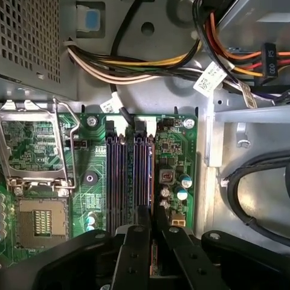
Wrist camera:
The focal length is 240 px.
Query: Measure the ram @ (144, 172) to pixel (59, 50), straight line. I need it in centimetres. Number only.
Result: 9.4
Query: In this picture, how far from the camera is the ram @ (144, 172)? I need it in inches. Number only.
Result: 6.4
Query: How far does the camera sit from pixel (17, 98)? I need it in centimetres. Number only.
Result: 14.2
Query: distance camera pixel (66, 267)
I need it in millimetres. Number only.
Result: 89
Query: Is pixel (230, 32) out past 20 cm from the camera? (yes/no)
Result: No
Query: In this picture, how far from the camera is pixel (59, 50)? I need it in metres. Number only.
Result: 0.143
